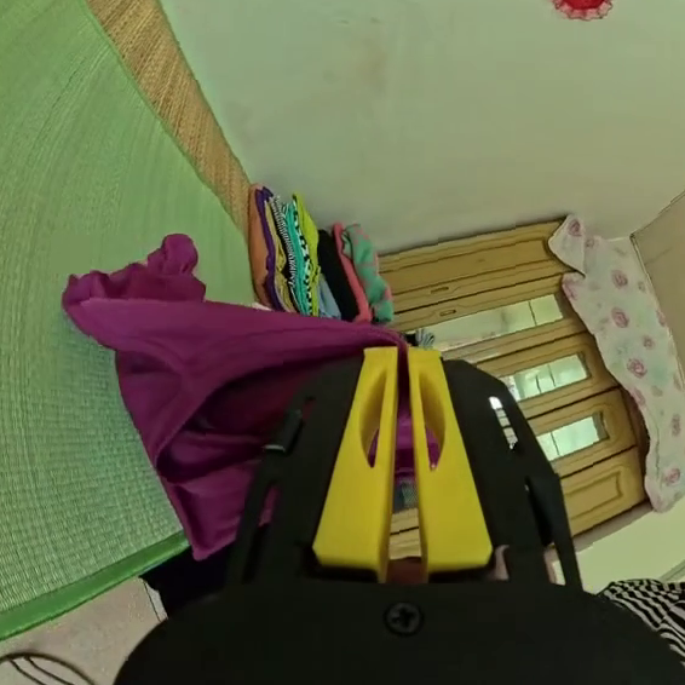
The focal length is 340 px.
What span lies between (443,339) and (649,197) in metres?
2.210

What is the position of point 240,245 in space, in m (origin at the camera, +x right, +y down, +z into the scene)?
(-0.336, -0.312, 1.066)

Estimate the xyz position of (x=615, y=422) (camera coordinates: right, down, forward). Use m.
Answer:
(1.752, 0.515, 1.686)

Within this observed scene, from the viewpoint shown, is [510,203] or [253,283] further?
[510,203]

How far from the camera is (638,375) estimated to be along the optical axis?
1558mm

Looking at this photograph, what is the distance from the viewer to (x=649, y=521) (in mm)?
1383

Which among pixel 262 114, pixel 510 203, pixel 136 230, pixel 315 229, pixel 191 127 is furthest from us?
pixel 510 203

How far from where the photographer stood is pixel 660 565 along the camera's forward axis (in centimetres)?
127.3

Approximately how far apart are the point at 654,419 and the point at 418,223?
188.0 centimetres

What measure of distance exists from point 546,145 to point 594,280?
103.6 centimetres

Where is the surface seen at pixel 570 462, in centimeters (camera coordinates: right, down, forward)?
(139.2, 74.7, 169.6)

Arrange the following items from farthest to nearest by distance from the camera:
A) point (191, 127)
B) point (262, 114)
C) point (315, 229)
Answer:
point (315, 229) > point (262, 114) > point (191, 127)

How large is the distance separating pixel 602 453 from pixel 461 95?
2149mm

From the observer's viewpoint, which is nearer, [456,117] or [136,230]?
[136,230]

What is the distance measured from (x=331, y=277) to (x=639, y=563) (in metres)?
2.612

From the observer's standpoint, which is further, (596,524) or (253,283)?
(596,524)

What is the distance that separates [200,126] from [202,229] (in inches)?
13.78

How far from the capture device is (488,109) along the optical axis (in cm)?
110.4

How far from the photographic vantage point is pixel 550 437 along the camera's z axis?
177.0cm

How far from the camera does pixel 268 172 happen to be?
4.240ft

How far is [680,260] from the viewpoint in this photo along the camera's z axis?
6.730 ft

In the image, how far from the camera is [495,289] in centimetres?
196.2

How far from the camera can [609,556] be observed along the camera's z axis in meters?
1.386
